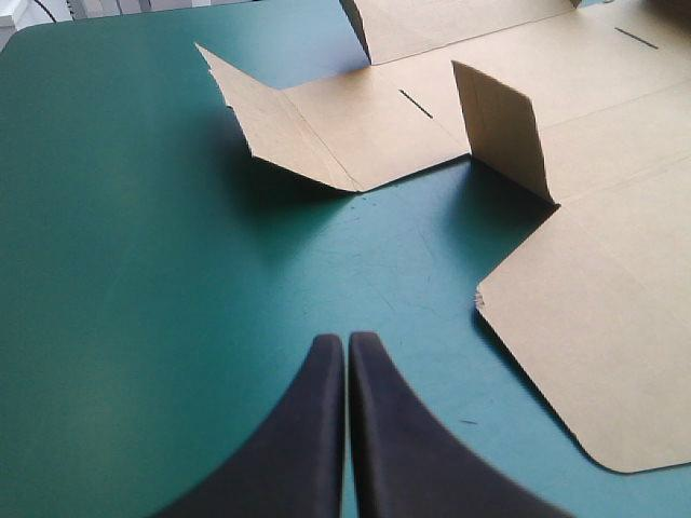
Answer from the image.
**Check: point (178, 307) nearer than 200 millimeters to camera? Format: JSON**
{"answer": false}

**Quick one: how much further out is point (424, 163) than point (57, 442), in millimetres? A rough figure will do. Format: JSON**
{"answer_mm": 159}

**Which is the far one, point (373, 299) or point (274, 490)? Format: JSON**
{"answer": "point (373, 299)"}

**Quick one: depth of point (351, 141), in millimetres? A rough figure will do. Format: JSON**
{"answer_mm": 462}

